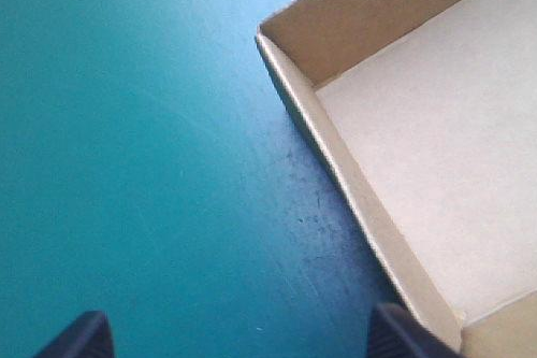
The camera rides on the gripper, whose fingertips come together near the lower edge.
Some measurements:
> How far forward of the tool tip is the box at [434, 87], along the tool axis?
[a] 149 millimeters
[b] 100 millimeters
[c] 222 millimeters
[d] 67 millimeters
[c]
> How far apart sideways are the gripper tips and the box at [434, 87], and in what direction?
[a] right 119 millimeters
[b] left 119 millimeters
[a]
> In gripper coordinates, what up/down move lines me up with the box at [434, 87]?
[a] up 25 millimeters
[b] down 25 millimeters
[a]
